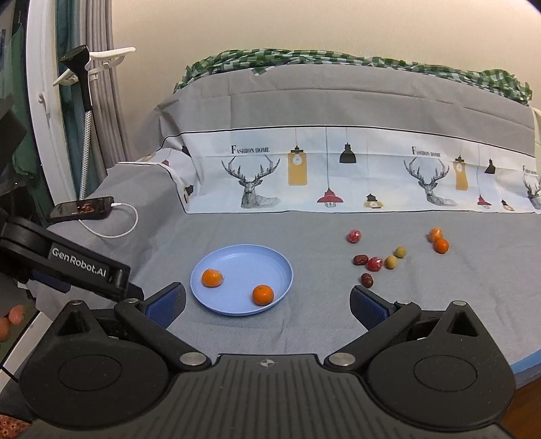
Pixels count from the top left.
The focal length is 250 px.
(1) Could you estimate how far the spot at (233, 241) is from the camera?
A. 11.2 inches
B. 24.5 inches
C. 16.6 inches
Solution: B
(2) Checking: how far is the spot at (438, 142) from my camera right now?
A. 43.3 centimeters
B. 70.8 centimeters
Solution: B
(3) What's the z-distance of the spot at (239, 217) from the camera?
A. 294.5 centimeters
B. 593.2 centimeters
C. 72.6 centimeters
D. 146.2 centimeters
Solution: C
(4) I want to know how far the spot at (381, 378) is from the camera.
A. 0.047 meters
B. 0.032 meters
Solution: A
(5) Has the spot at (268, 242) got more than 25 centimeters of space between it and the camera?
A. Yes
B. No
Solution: A
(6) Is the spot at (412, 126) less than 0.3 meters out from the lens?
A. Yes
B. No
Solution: B
